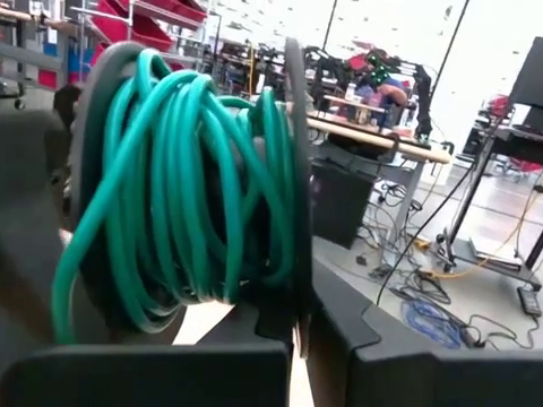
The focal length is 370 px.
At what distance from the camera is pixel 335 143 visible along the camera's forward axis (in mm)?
2535

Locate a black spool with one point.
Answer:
(299, 187)

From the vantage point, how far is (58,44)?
9.487 feet

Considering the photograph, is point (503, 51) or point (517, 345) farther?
point (503, 51)

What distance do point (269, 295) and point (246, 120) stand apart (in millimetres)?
42

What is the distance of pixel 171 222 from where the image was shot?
8.4 cm

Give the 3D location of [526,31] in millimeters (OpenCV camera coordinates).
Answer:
(2551, -1727, 3729)

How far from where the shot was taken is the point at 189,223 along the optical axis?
0.081 meters

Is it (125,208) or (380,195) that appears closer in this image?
(125,208)

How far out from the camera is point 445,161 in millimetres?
2124

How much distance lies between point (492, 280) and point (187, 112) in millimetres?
2912

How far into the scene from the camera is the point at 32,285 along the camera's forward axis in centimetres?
7.6

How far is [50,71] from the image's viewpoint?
2.998 metres

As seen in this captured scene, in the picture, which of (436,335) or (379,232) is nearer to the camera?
(436,335)

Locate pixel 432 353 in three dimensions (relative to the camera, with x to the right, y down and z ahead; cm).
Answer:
(1.7, 1.6, 3.9)

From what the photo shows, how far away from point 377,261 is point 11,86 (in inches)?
139.59

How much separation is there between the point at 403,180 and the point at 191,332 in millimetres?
2324

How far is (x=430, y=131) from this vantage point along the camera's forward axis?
2413mm
